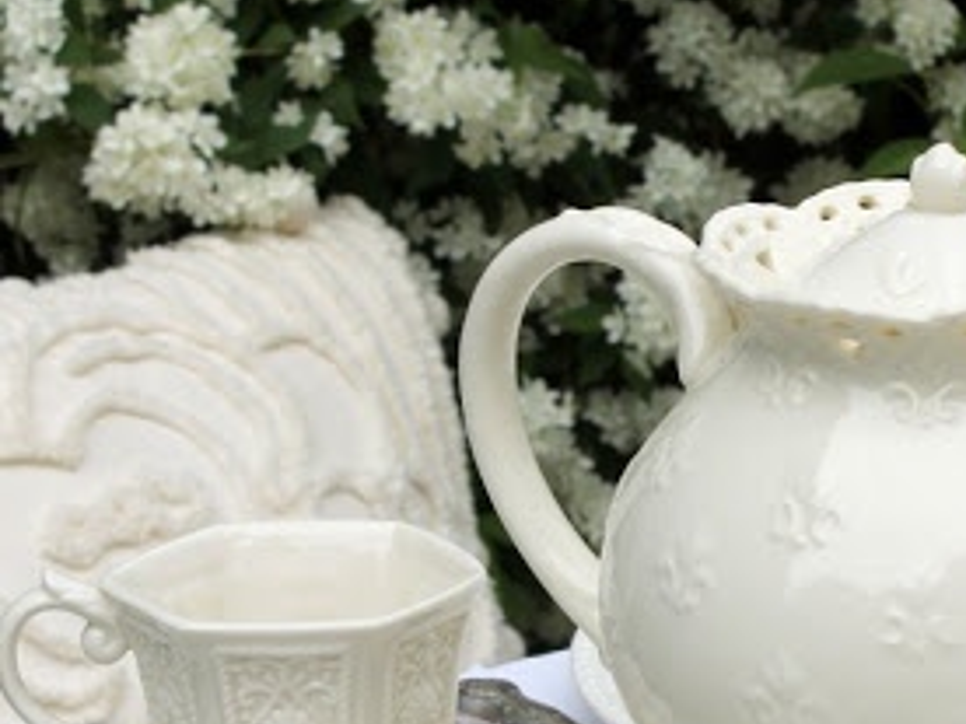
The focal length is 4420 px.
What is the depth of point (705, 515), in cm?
118.5
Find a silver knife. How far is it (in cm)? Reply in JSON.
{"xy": [526, 722], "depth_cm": 148.9}
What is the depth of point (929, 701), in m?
1.148
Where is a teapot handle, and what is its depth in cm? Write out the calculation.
Position in the image: (502, 372)
Edges: (519, 550), (617, 208)
Span in the image = sqrt((617 - 519)^2 + (550 - 208)^2) = 356 px
True span ≈ 10.6 cm
Depth = focal length * true span / span in the image = 4420 * 10.6 / 356 = 131.6 cm
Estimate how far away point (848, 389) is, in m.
1.185
